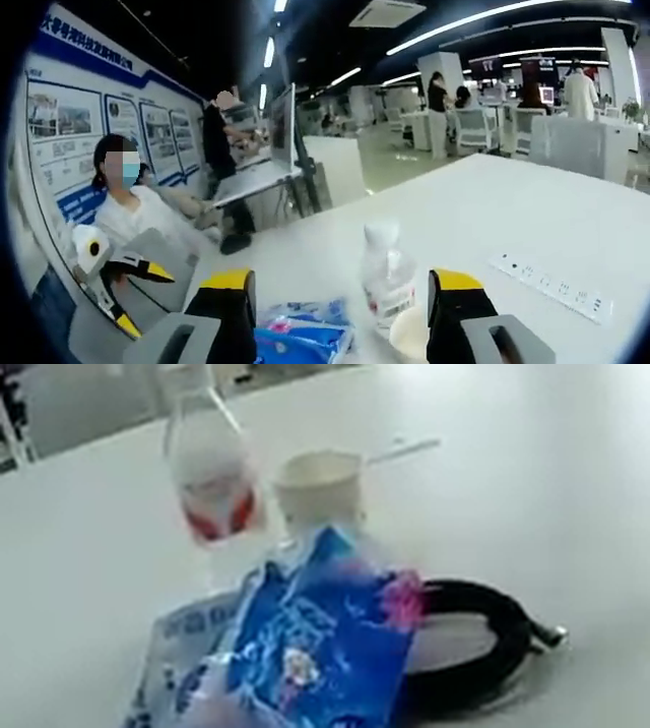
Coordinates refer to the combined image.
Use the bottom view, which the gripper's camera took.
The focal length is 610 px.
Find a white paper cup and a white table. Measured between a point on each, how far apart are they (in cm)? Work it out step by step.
White paper cup: at (322, 489), depth ≈ 39.1 cm
White table: at (1, 628), depth ≈ 48.5 cm
Offset in the image plane ≈ 29.5 cm
Depth offset = 48.5 - 39.1 = 9.4 cm
Distance = sqrt(offset in the image plane^2 + depth offset^2) = sqrt(29.5^2 + 9.4^2) = 31.0 cm
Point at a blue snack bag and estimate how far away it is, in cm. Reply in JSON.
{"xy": [301, 665], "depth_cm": 29.3}
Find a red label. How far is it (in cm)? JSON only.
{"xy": [218, 518], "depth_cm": 37.9}
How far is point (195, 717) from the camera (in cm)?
29.1
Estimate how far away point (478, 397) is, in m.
0.834
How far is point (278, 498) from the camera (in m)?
0.408
